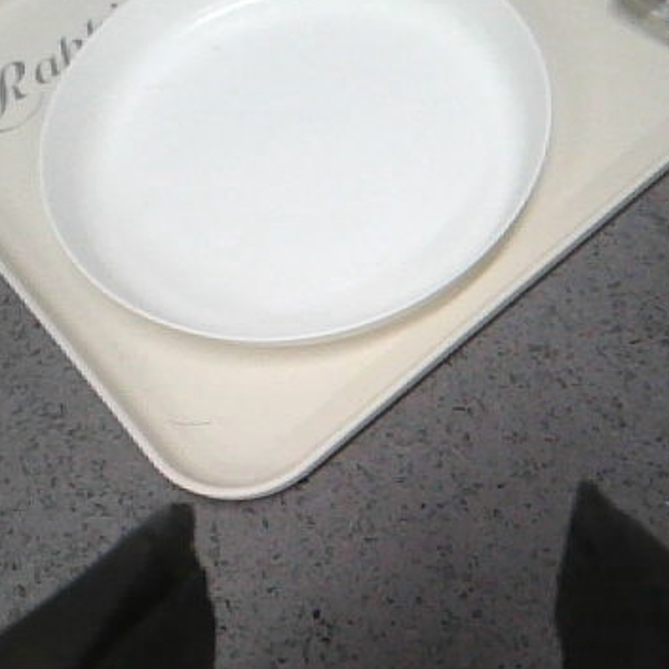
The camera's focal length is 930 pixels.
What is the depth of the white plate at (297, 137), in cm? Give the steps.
Real size ~ 18.2 cm
Edge pixels: (42, 143), (546, 143)
Size in the image = 546 - 42 = 504 px
Distance from the camera = focal length * real size / size in the image = 930 * 18.2 / 504 = 33.6 cm
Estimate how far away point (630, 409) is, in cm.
29.2
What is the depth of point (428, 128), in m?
0.345
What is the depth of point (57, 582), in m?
0.287
